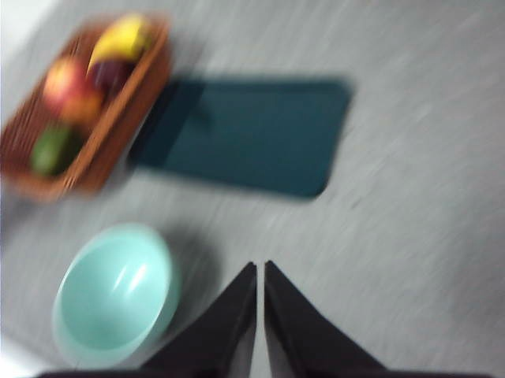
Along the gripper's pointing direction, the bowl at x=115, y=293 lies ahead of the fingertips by 20.5 centimeters.
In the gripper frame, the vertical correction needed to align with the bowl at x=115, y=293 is 16.7 centimeters down.
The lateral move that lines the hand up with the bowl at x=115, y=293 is 15.0 centimeters to the left.
